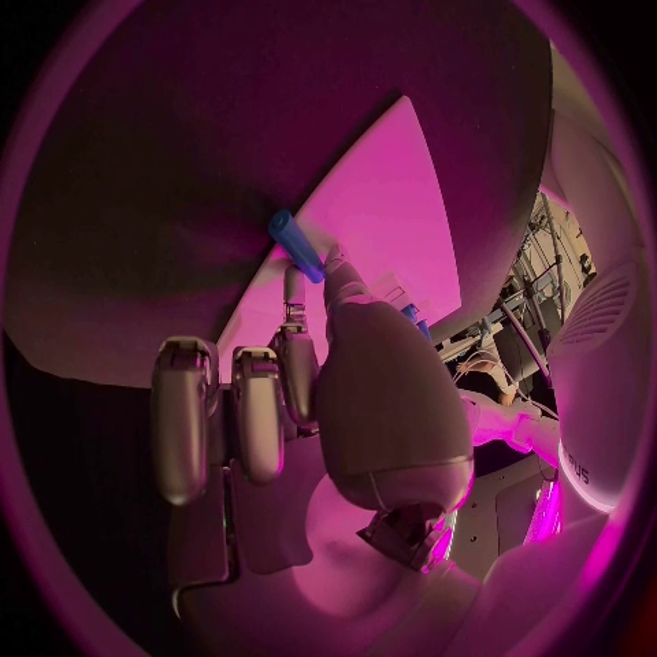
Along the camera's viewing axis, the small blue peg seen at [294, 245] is 0.11m out.
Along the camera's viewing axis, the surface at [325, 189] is 0.09m out.
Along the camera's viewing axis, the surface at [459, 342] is 1.44m out.
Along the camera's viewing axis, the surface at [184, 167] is 0.06m out.
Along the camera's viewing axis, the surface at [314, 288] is 0.16m out.
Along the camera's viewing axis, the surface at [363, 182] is 0.09m out.
